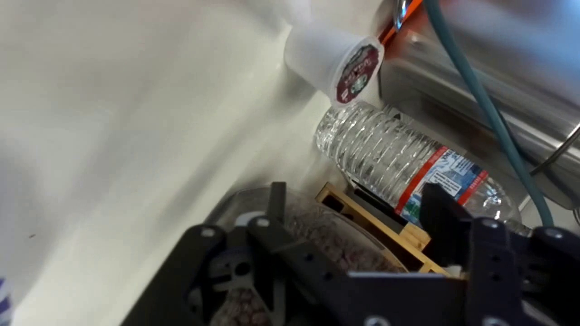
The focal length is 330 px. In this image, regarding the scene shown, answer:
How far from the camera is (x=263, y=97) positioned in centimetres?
22.7

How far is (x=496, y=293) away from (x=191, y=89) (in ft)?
0.517

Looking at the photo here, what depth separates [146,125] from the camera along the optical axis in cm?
16.8

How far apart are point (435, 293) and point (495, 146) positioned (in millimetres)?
261

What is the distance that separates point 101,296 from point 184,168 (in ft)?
0.355

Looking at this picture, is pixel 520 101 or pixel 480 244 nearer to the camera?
pixel 480 244

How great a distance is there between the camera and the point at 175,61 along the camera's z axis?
159 mm

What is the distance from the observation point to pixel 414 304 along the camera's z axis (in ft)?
0.276

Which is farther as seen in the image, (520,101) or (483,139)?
(483,139)

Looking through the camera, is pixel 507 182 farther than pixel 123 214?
Yes

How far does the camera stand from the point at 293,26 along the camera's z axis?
0.207m

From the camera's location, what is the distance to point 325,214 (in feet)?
0.921

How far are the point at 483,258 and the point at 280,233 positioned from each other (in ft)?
0.199

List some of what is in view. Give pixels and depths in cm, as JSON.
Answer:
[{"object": "bottle", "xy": [403, 167], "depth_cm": 27.7}]

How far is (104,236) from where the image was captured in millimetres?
193

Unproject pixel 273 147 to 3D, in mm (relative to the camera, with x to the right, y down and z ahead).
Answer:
(-15, -14, 277)

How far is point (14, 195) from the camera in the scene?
13.9 cm

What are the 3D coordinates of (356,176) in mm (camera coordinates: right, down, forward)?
(59, 11, 305)
